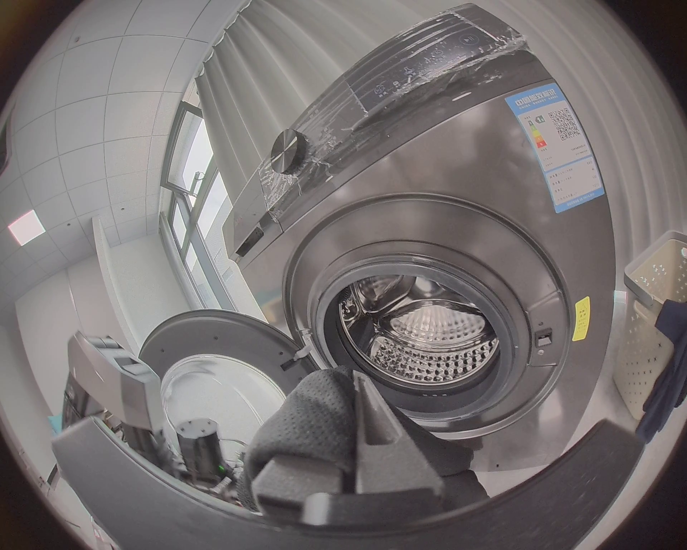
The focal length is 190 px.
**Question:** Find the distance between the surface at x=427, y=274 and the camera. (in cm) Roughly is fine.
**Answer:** ~19 cm.

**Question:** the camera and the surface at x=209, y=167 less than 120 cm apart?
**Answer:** Nope.

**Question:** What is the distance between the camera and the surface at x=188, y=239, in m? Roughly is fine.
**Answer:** ~2.36 m.

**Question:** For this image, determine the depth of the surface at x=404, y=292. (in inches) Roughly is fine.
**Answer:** ~21 in.

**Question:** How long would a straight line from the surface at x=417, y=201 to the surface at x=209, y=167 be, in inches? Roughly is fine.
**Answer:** ~90 in.

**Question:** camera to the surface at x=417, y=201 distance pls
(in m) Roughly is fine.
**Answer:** ~0.17 m.

